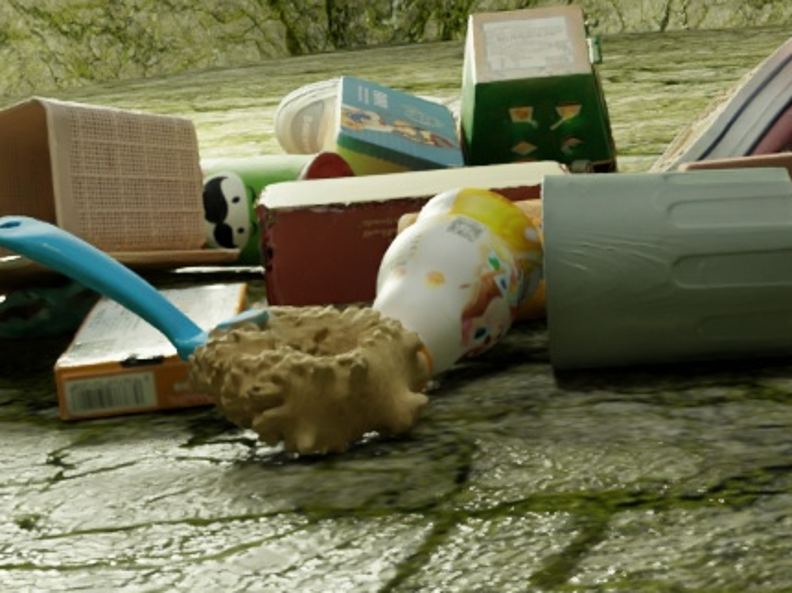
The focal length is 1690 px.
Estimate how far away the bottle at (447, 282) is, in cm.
73.3
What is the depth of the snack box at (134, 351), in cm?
78.6
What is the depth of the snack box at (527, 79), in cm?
115.9
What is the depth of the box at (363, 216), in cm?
89.4
